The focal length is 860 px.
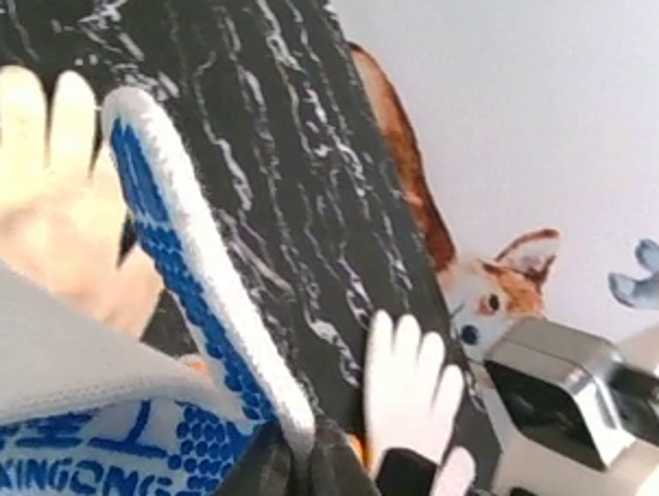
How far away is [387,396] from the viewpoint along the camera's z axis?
25.54 inches

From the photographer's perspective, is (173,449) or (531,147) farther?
(531,147)

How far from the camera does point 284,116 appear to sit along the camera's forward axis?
67.0 centimetres

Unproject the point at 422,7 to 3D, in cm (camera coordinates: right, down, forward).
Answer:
(8.4, -21.8, 81.1)

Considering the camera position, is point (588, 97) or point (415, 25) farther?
point (415, 25)

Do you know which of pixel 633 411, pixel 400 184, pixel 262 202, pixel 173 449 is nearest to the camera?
pixel 173 449

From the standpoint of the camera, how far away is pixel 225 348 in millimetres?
139

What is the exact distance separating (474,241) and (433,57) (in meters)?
0.174

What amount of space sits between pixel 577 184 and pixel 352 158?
200mm

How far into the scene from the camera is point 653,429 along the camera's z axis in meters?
0.260

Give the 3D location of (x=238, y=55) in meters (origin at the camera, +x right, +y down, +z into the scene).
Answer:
(-0.068, -0.141, 0.650)

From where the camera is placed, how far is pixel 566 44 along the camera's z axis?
2.434 feet

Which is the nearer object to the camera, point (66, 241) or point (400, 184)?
point (66, 241)

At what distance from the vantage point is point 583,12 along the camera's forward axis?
729 millimetres

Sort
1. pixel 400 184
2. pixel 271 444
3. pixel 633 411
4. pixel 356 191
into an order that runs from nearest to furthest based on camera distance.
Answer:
1. pixel 271 444
2. pixel 633 411
3. pixel 356 191
4. pixel 400 184

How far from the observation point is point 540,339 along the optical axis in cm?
27.3

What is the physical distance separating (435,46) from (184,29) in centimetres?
28.3

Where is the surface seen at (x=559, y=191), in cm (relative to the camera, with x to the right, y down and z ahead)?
(20.2, -4.9, 76.7)

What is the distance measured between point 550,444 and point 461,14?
1.888 feet

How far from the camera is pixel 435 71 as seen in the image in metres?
0.816

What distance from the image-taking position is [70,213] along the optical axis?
47.8 centimetres

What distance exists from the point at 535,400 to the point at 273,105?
43.5cm

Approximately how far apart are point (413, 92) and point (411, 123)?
1.12 inches
